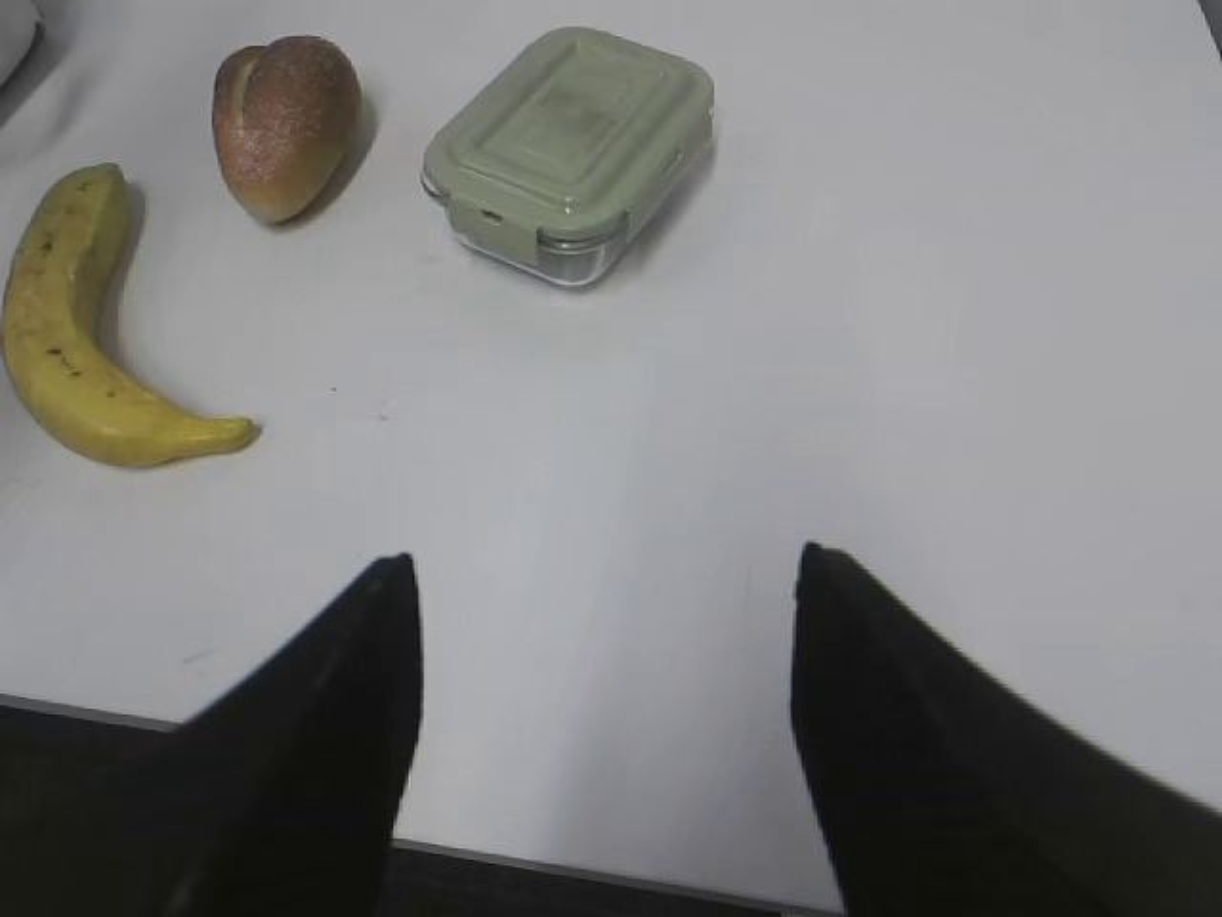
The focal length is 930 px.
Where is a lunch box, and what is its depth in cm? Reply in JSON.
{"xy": [569, 148], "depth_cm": 43.1}
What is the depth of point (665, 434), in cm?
41.0
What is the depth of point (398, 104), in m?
0.538
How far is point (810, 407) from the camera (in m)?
0.419
